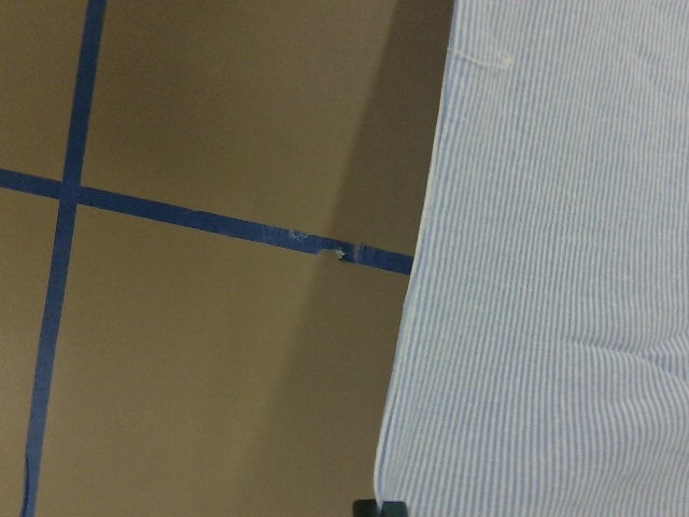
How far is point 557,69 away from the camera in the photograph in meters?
0.235

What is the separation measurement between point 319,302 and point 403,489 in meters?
0.102

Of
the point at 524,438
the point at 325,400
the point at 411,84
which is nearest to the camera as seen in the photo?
the point at 524,438

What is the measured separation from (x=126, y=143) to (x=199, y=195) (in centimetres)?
4.7

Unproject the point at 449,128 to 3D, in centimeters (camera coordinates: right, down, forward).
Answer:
(4.9, -6.2, 23.4)

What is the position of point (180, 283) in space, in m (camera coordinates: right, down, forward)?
(-0.088, 0.012, 0.269)

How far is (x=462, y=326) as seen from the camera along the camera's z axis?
0.224 meters

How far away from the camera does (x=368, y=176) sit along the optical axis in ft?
0.841

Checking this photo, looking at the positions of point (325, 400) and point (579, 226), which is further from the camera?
point (325, 400)

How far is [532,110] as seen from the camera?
0.773ft

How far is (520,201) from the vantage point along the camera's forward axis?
233mm

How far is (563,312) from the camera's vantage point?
0.231m

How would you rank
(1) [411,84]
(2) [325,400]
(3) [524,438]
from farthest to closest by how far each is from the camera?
(2) [325,400], (1) [411,84], (3) [524,438]

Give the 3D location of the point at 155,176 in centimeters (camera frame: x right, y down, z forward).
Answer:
(-10.0, -4.5, 26.3)

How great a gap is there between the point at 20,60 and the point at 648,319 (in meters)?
0.339

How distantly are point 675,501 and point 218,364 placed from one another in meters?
0.238

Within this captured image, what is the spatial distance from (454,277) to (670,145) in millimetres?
124

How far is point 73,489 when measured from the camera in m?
0.288

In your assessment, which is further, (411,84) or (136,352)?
(136,352)

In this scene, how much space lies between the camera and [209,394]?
27.5 centimetres

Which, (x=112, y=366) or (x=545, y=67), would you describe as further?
(x=112, y=366)

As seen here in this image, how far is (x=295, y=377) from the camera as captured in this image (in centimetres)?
27.1

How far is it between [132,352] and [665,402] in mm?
269
